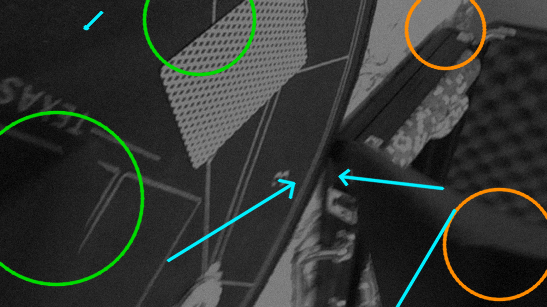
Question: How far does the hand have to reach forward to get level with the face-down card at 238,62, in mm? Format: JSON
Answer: {"estimate_mm": 64}

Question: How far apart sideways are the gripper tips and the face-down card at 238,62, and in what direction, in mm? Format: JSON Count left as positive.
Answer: {"left_mm": -4}

